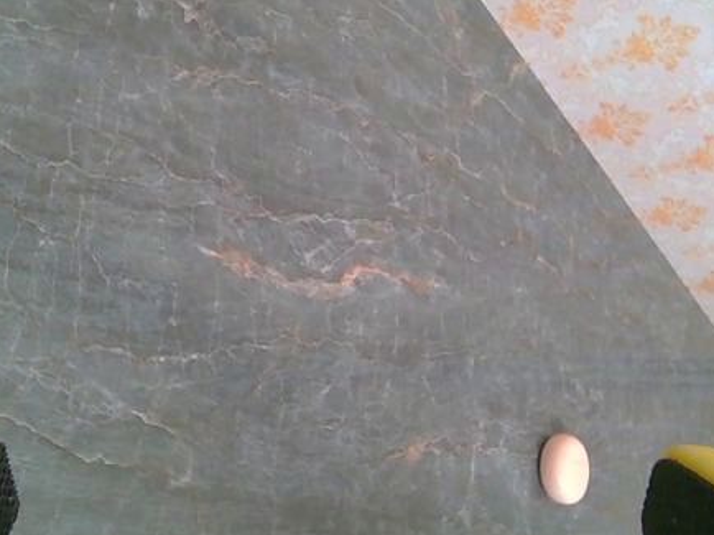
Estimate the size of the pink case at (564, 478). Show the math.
Real size ≈ 5.0 cm
Opposite edges: (564, 433), (564, 504)
Apparent size = 504 - 433 = 71 px
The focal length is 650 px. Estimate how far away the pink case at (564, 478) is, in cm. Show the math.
Depth = focal length · real size / apparent size = 650 · 5.0 / 71 = 45.8 cm
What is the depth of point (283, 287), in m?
0.33
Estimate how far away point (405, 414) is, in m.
0.39
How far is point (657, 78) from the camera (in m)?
0.53
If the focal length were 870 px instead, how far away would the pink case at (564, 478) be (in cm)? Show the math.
Depth = focal length · real size / apparent size = 870 · 5.0 / 71 = 61.3 cm
